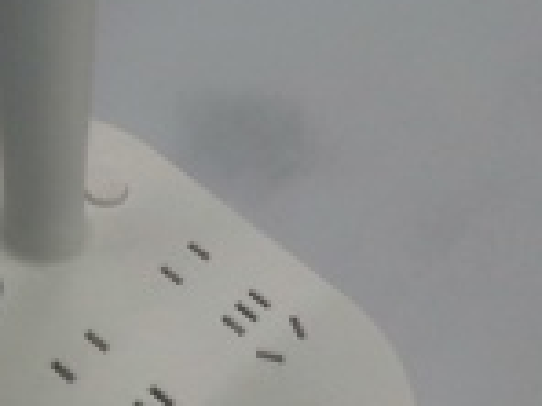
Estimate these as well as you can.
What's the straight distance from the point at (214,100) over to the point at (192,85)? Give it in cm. roughly 1.2 cm
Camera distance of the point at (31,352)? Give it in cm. roughly 20.9 cm
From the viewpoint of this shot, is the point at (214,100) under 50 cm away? yes
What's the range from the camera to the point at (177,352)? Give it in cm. roughly 21.9 cm
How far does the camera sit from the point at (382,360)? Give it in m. roughly 0.234 m
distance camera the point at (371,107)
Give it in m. roughly 0.350 m
